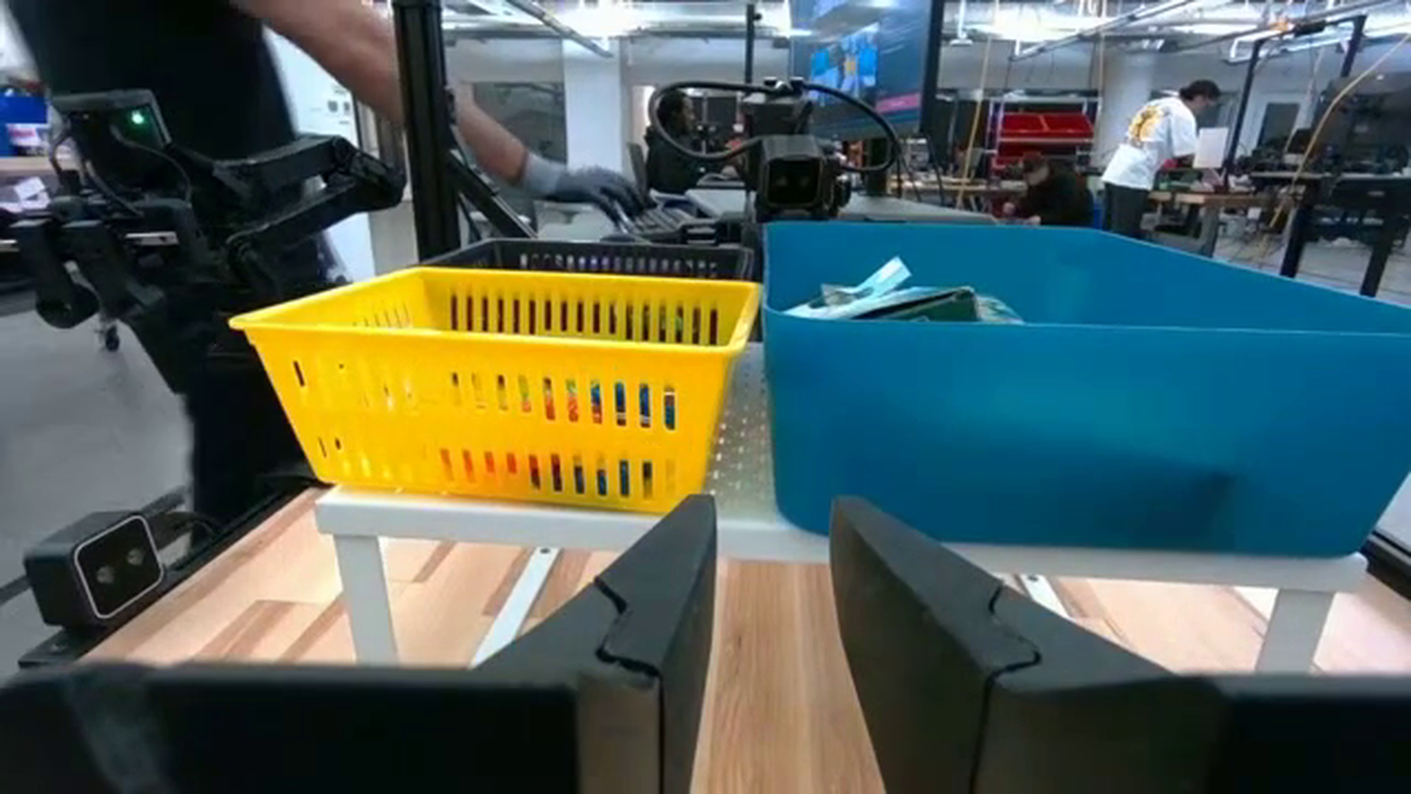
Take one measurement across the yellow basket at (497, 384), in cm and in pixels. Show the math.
Physical size ≈ 13.8 cm
Opposite edges: (267, 371), (722, 398)
Size in the image = √((722 − 267)² + (398 − 371)²) = 456 px
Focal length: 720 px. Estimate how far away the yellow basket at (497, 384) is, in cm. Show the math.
Distance = focal length × physical size / size in the image = 720 × 13.8 / 456 = 21.8 cm
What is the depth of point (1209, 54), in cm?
371.7
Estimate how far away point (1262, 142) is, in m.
3.752
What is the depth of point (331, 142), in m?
0.909
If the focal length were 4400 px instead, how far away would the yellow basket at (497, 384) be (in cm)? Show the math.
Distance = focal length × physical size / size in the image = 4400 × 13.8 / 456 = 133.2 cm
